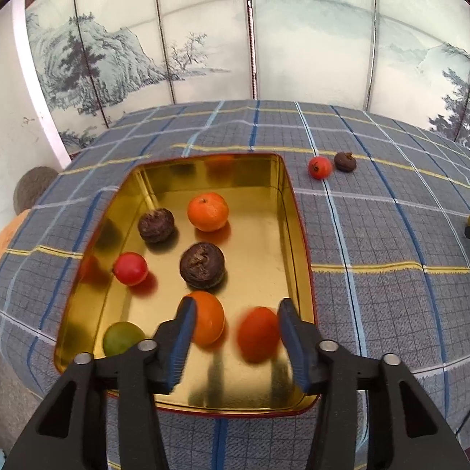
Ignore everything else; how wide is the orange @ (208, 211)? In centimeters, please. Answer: 3.9 cm
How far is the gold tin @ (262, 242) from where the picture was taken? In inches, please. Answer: 8.6 in
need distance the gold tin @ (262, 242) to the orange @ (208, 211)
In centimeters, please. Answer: 6.1 cm
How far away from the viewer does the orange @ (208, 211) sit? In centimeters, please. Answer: 20.7 cm
